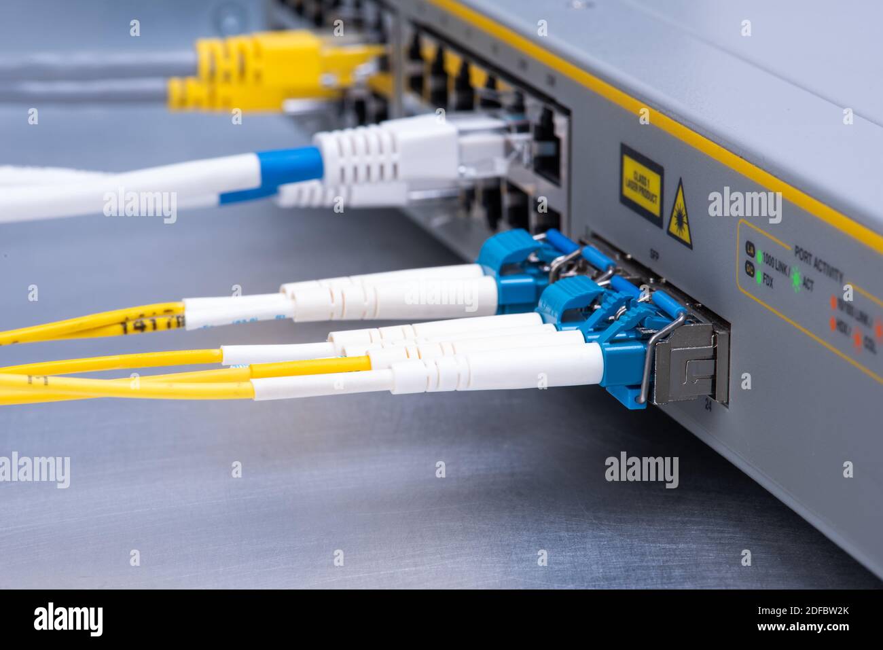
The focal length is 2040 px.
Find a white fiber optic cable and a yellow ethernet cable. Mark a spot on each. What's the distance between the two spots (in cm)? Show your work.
White fiber optic cable: at (453, 374), depth ≈ 27.7 cm
Yellow ethernet cable: at (267, 70), depth ≈ 40.5 cm
Gap in the image plane ≈ 6.8 cm
Depth gap = 40.5 - 27.7 = 12.8 cm
Straight-line distance = sqrt(gap in the image plane^2 + depth gap^2) = sqrt(6.8^2 + 12.8^2) = 14.5 cm
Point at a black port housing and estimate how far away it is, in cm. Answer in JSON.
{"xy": [545, 143], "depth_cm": 33.1}
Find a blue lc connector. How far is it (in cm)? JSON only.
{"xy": [610, 327], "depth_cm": 28.4}
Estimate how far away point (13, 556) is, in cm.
28.4
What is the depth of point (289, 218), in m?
0.41
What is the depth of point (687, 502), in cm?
29.8
